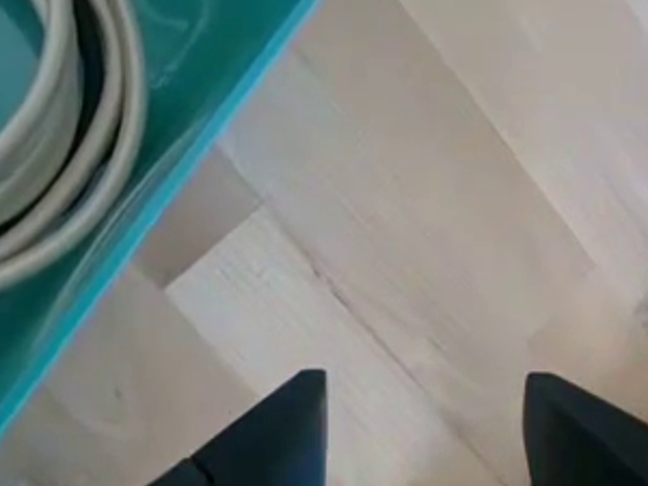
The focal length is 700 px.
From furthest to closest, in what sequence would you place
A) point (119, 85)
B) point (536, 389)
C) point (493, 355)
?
point (493, 355) > point (119, 85) > point (536, 389)

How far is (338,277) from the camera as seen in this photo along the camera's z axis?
0.254 m

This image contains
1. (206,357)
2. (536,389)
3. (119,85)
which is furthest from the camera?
(206,357)

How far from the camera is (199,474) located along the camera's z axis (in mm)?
70

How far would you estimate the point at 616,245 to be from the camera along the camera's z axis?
29.5 cm

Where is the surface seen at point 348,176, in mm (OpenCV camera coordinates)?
(10, -24, 260)

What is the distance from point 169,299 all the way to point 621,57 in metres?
0.220

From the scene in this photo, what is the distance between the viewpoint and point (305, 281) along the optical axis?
0.250 meters

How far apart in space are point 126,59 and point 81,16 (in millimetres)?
20

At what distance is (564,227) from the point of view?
11.32 inches

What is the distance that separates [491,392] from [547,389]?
181 millimetres

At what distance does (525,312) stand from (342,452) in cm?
9.3

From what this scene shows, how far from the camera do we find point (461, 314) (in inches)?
10.56

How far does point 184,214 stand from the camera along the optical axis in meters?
0.240

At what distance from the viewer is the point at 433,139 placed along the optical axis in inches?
10.73

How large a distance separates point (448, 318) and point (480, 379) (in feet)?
0.090

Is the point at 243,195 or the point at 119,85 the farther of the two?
the point at 243,195

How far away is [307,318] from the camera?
0.249 m

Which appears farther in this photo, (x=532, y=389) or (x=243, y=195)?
(x=243, y=195)

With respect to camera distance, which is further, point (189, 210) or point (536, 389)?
point (189, 210)

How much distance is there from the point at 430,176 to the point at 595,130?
83 millimetres

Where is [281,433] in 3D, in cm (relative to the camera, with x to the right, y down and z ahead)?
(-0.5, 2.2, 8.0)

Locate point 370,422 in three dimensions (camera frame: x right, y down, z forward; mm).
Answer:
(17, 65, 252)
